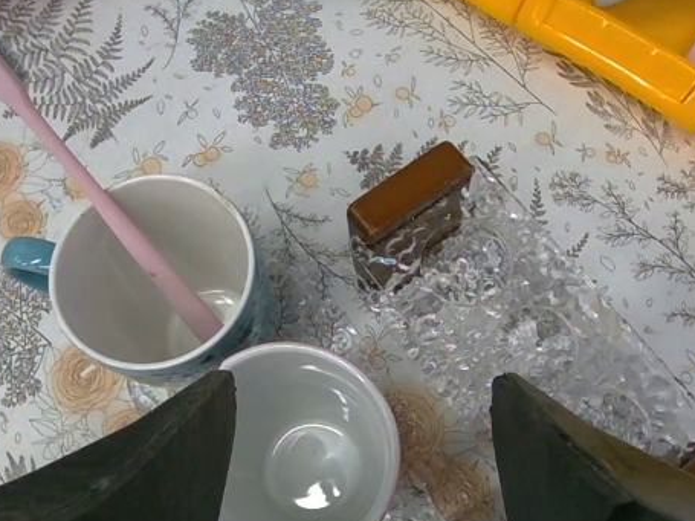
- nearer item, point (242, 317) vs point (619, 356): Point (242, 317)
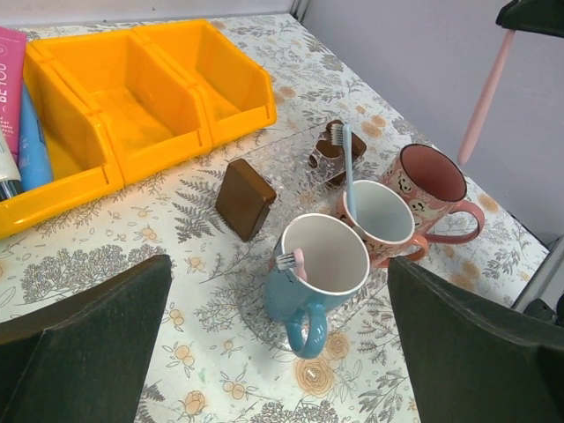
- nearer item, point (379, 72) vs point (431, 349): Point (431, 349)
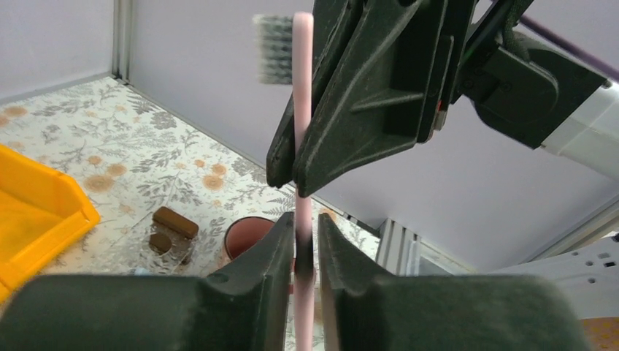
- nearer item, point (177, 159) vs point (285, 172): Point (285, 172)
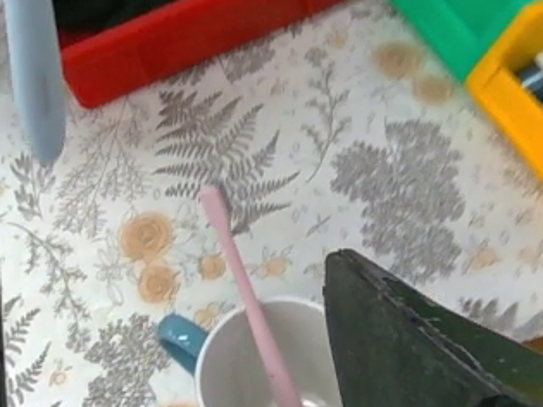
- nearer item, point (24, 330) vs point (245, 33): Point (24, 330)
